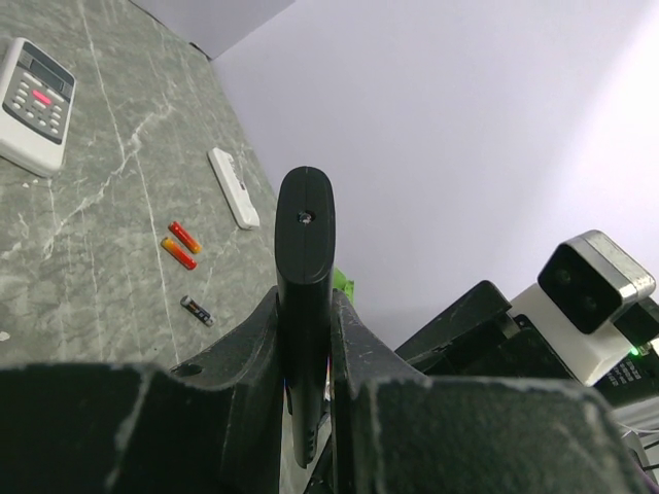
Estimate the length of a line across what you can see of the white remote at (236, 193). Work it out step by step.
Physical size ≈ 13.1 cm
Opposite edges: (216, 148), (251, 227)
Apparent size = √((251 − 216)² + (227 − 148)²) = 86 px
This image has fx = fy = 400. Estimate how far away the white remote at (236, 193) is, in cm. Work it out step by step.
Depth = focal length × physical size / apparent size = 400 × 13.1 / 86 = 60.9 cm
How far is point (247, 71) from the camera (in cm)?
84.7
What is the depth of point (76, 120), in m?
0.382
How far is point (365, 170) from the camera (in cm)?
80.5
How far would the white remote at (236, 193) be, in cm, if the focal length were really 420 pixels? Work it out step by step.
Depth = focal length × physical size / apparent size = 420 × 13.1 / 86 = 64.0 cm
